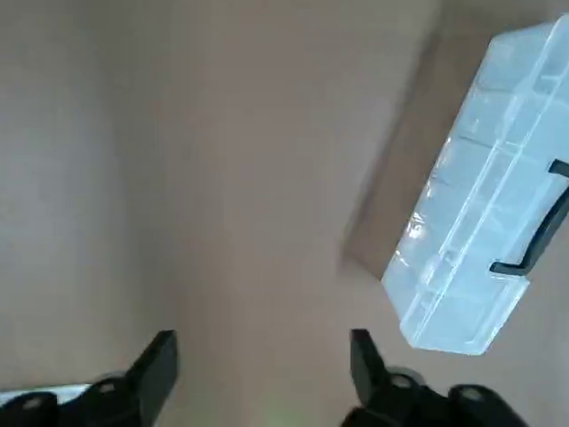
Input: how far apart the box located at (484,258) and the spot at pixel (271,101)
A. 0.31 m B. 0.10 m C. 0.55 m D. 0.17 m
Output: A
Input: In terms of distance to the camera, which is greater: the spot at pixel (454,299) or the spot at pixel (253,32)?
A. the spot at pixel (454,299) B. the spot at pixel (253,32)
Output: A
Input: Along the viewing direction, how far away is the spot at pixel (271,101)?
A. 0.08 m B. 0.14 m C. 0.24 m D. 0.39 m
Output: D
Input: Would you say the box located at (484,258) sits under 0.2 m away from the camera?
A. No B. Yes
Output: A
